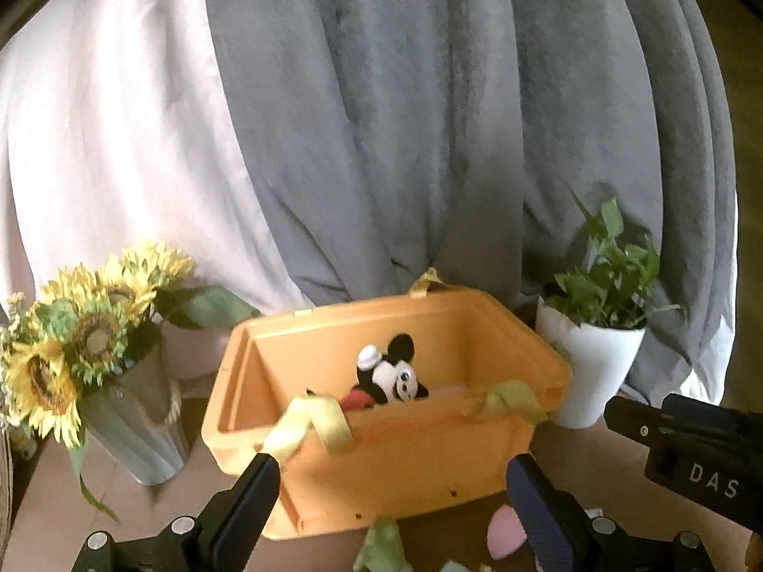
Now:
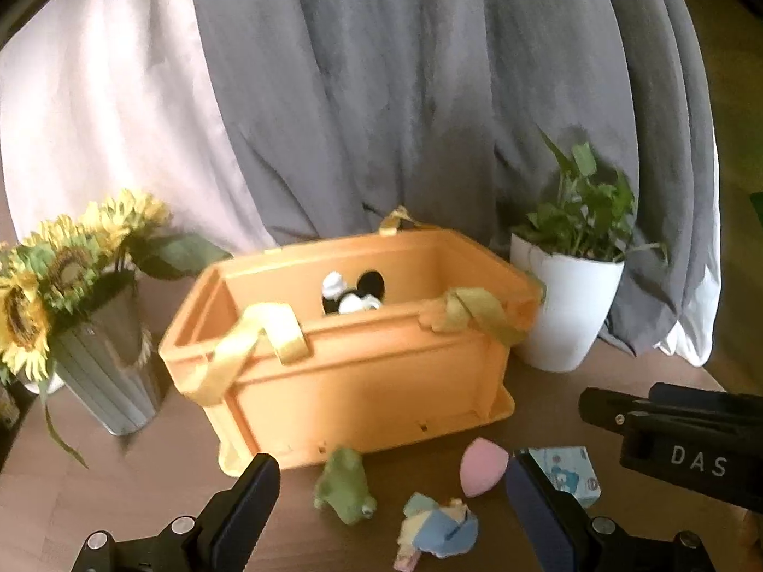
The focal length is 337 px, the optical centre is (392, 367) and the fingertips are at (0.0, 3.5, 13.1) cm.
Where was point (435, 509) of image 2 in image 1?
out of view
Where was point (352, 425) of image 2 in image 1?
[388, 495]
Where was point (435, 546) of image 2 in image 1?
out of view
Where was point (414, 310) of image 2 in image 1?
[456, 406]
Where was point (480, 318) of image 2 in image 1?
[515, 409]
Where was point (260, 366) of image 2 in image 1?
[307, 454]
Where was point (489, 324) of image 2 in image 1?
[523, 413]
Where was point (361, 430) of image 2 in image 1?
[397, 499]
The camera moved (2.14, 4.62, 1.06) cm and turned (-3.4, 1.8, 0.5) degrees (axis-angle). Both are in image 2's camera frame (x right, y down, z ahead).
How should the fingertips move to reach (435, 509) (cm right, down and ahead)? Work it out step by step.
In image 1: out of view, so can't triangulate
Depth by eye ≈ 20.7 cm
Right of the camera ≈ 2.8 cm
Down from the camera ≈ 9.4 cm
Offset = (right, down, depth) - fingertips = (2.8, 9.4, 20.7) - (0.0, 3.5, 13.1) = (2.8, 5.9, 7.6) cm
Would the fingertips close on that exact spot? no
